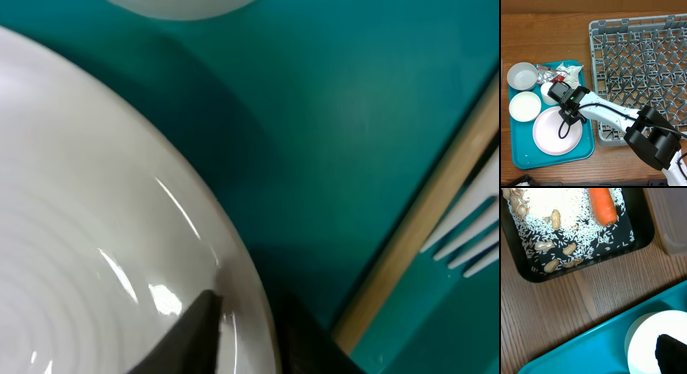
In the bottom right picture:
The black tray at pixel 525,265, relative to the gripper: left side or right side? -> left
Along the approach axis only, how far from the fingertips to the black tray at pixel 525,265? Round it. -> 15 cm
